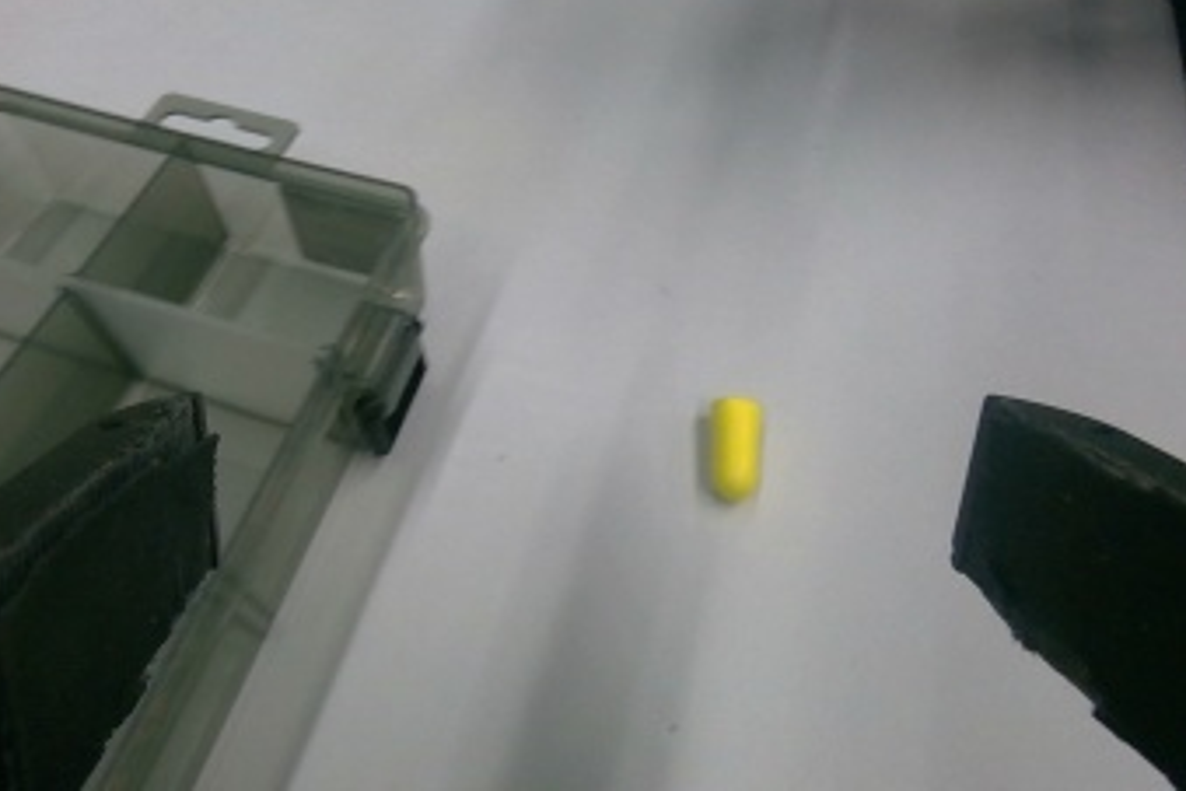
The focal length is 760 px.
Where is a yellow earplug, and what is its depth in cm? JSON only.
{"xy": [736, 414], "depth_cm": 18.8}
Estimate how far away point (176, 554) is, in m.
0.080
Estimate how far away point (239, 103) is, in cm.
25.9
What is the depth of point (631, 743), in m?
0.161
